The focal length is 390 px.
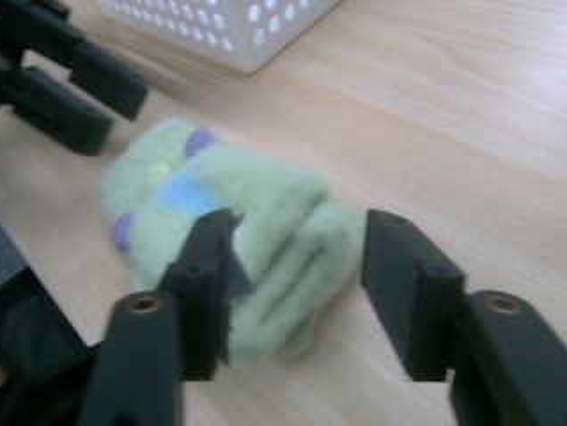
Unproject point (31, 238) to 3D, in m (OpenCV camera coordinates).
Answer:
(-0.144, 0.015, 0.211)

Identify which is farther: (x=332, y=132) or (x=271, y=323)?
(x=332, y=132)

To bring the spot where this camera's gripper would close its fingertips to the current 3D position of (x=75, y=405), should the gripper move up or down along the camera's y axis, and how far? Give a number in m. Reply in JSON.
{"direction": "down", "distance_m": 0.023}

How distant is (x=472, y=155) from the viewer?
0.623 feet

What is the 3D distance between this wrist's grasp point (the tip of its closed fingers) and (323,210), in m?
0.014

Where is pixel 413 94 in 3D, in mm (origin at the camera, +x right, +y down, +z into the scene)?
(73, -66, 220)

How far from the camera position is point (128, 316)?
0.061 meters

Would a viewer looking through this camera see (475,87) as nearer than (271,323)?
No

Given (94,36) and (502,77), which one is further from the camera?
(94,36)

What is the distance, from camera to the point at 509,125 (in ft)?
0.644

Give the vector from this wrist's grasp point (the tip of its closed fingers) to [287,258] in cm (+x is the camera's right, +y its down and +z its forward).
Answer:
(-0.2, 0.6, -0.2)

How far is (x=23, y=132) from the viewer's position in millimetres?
272

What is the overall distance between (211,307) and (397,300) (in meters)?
0.037

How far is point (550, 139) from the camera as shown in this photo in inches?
7.37

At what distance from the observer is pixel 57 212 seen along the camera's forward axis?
22.0cm

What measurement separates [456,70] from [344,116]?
70mm

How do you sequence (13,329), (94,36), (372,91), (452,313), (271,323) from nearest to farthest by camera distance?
(452,313) < (271,323) < (372,91) < (13,329) < (94,36)

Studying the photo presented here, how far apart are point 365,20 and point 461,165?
14.0cm

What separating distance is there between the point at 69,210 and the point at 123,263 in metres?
0.059

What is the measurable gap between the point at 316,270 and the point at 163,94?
0.658ft

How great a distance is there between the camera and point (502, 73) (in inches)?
8.54

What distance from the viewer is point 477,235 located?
0.166m

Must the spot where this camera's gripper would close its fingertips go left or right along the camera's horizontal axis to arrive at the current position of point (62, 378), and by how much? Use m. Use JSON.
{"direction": "left", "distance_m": 0.037}

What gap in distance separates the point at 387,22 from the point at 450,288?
243 millimetres

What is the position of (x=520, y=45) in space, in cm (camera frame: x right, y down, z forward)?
(13.6, -9.6, 22.7)

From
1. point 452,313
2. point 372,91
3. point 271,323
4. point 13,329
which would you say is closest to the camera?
point 452,313

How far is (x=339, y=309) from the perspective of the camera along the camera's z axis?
158 millimetres
